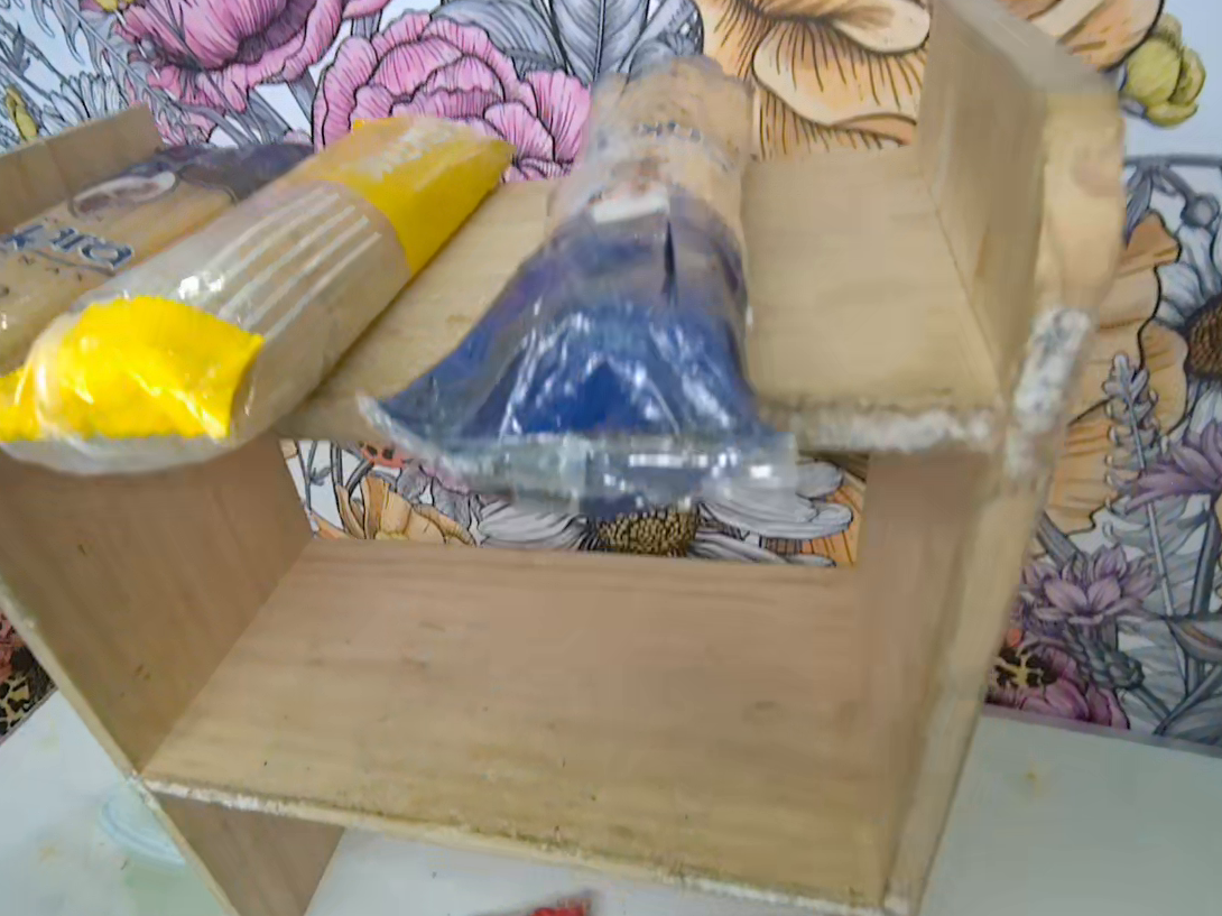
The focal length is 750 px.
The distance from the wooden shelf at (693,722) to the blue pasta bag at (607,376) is 11 inches.
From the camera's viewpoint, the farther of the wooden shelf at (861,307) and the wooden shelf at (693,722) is the wooden shelf at (693,722).
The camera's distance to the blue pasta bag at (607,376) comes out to 6 inches.
